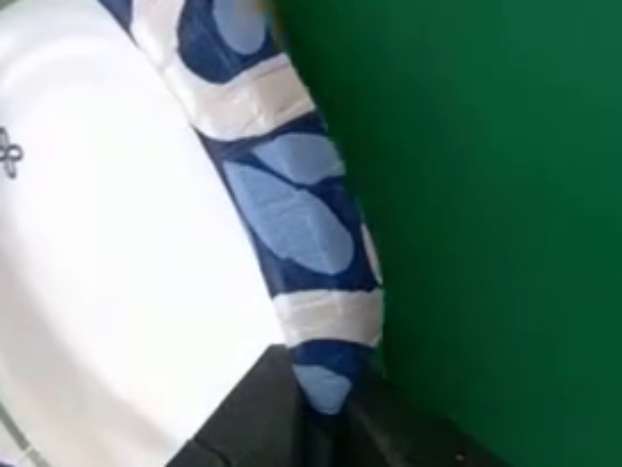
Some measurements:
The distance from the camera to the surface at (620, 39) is 29.8 centimeters.
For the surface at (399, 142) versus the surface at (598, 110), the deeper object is the surface at (399, 142).
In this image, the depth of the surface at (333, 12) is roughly 36.5 centimeters.
